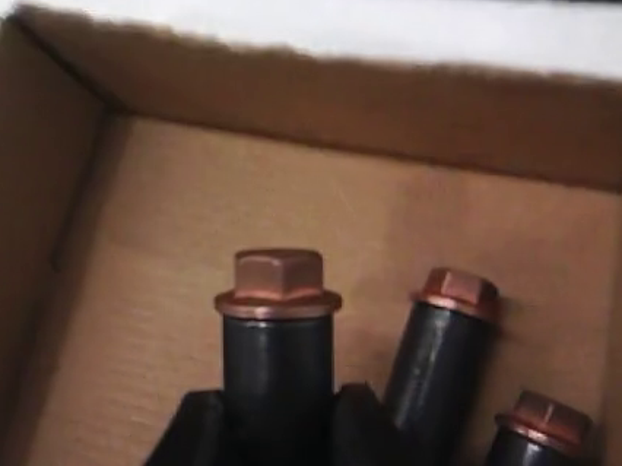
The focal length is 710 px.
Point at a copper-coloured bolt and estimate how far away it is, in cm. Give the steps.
Location: (279, 281)
Edge pixels: (278, 249), (278, 319)
Span in the image = 319 - 249 = 70 px
True span: about 1.1 cm
Distance from the camera = focal length * true span / span in the image = 710 * 1.1 / 70 = 11.2 cm
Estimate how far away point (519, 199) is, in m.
0.200
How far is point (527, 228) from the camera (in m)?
0.197
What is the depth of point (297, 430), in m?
0.108
